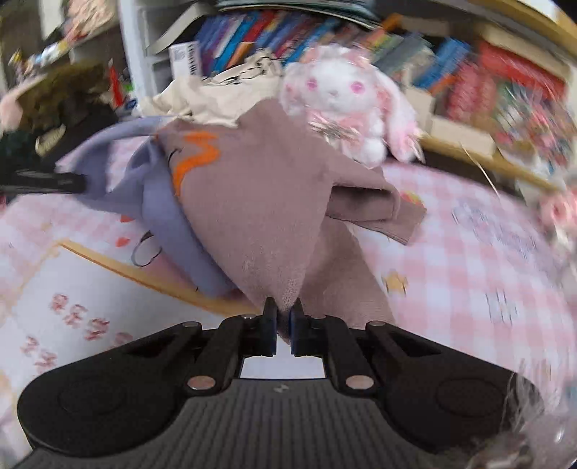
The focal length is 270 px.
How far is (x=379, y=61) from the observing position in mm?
363

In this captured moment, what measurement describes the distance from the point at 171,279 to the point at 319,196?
0.16 m

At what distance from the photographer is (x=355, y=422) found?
0.141ft

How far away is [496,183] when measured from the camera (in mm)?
342

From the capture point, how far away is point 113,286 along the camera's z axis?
234 mm

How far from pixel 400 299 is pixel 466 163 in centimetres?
30.4

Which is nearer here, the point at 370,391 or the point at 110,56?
the point at 370,391

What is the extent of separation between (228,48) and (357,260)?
1.609ft

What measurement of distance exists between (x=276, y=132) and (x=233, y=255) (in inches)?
4.95

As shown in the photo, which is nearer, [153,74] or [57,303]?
[57,303]

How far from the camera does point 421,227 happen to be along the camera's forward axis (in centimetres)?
28.1

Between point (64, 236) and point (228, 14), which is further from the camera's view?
point (228, 14)

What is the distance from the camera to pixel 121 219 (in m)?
0.31

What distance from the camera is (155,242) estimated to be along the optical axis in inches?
10.85

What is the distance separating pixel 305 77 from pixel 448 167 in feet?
0.88

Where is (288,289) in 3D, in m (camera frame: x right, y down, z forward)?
(0.005, 0.027, 0.151)

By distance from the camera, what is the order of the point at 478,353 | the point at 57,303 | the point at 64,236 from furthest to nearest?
1. the point at 64,236
2. the point at 57,303
3. the point at 478,353

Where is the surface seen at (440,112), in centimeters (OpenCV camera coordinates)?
(27.2, -22.0, 36.1)

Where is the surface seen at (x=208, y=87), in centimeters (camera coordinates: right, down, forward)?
(-13.3, -28.6, 43.0)

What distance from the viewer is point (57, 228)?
0.30 meters

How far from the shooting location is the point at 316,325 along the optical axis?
95 mm

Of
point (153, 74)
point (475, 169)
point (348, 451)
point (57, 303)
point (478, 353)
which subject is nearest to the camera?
point (348, 451)

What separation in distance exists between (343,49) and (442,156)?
232mm
